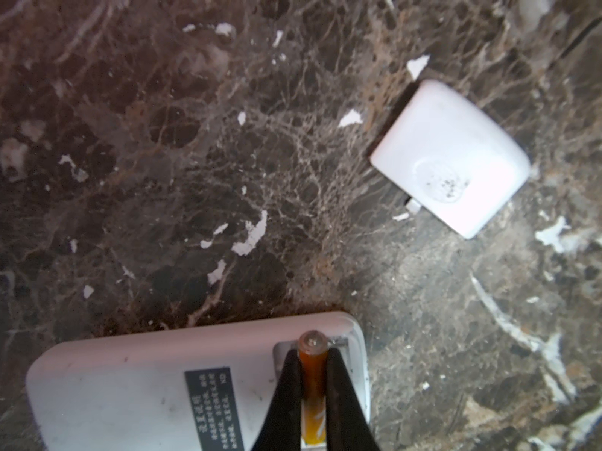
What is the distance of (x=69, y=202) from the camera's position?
111 millimetres

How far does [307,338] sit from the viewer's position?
8.8 cm

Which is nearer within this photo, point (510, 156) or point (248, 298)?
point (510, 156)

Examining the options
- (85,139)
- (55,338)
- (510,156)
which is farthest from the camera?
(55,338)

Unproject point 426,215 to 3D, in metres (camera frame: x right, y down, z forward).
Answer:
(0.049, -0.004, 0.097)

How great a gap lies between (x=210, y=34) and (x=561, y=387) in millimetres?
196

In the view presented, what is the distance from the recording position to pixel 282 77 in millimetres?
92

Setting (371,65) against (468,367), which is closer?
(371,65)

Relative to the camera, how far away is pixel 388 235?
3.93 inches

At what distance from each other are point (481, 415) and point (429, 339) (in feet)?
0.144

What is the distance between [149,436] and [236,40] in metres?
0.149

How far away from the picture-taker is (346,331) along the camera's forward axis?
10.0cm

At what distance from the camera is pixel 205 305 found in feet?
0.376

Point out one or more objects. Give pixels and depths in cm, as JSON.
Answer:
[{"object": "worktop", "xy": [155, 156], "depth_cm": 10.3}, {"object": "remote control", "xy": [147, 382], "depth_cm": 10.4}]

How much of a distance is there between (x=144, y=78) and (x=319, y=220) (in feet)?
0.274

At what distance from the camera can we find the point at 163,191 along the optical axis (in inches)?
4.16

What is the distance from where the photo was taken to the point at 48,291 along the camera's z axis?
0.397 feet

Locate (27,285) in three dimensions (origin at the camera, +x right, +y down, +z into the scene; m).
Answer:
(-0.124, 0.026, 0.122)
